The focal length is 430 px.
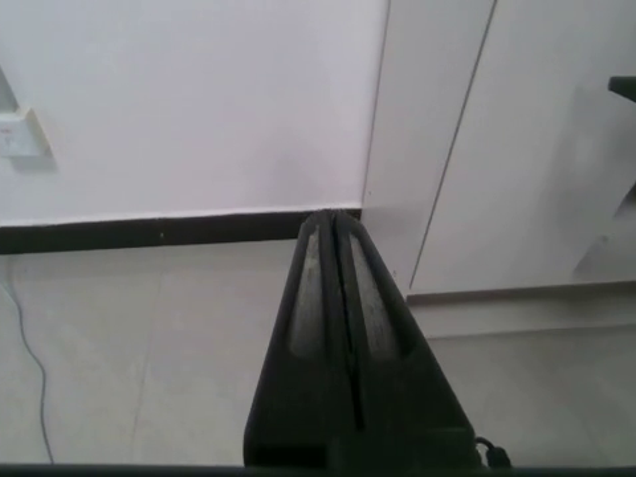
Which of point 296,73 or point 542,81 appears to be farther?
point 296,73

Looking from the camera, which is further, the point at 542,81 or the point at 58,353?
the point at 58,353

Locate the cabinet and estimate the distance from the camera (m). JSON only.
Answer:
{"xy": [510, 146], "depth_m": 0.401}

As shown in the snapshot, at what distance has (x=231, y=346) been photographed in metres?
0.59

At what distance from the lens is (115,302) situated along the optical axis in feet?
2.03

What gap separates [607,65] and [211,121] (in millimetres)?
432

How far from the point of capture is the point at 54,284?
628 mm

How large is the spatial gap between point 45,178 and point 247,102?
0.30m

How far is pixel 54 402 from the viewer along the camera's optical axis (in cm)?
51.9

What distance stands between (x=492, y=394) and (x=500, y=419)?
3.3 cm

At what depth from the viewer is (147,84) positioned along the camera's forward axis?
0.52m

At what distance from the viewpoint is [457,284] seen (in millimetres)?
531

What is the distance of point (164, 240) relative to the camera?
665 mm

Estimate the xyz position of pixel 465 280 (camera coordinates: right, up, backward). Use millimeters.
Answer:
(176, -50, -528)

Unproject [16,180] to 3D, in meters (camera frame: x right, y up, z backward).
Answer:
(-0.420, 0.081, -0.574)

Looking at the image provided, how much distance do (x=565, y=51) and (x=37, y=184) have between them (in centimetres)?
63.7

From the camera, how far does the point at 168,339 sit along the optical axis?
0.59 meters

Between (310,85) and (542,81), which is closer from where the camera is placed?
(542,81)
